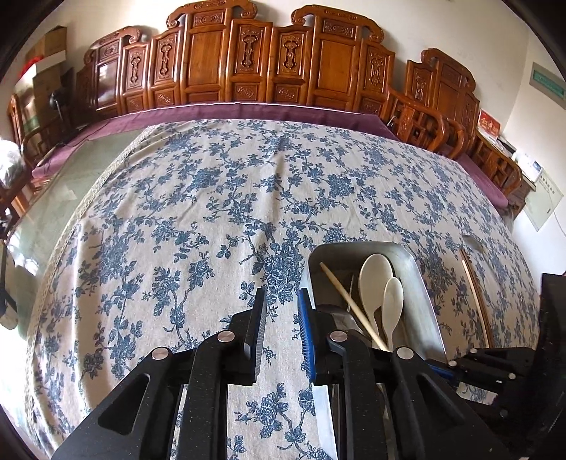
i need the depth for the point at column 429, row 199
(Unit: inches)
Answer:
The point at column 429, row 199 sits about 14.8 in away.
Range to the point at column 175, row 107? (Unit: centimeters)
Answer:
That's 89.9 cm.
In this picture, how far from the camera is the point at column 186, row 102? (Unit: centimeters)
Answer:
It's 94.4 cm away.
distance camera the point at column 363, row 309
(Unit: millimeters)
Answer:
Approximately 203 mm.
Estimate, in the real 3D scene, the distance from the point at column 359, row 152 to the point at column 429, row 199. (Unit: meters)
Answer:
Looks like 0.190 m.
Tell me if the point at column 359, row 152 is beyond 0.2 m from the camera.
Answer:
yep
